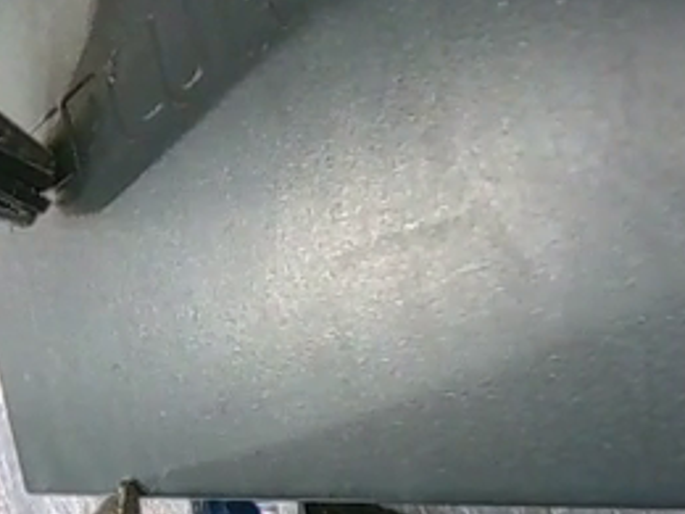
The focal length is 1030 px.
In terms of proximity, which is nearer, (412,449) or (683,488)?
(683,488)

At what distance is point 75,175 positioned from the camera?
0.139 meters

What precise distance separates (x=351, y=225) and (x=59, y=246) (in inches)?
2.73

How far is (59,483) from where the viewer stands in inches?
6.58

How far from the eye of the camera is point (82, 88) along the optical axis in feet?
0.434

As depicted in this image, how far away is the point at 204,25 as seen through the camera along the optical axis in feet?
0.350

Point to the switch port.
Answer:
(241, 502)

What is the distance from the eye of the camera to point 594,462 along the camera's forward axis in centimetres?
7.4

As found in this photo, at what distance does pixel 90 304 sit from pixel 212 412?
0.107ft

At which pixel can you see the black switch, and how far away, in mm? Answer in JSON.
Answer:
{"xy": [457, 196], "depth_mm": 81}

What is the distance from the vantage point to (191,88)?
0.110 metres

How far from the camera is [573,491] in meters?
0.076

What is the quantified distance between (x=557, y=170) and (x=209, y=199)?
0.156ft

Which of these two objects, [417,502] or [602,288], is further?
[417,502]

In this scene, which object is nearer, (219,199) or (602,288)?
(602,288)

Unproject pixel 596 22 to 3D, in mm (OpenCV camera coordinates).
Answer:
(16, -15, 69)

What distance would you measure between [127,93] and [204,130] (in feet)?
0.058

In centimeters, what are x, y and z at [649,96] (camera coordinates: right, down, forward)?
(1.9, -1.0, 6.7)

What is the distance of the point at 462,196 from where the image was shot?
8.1cm
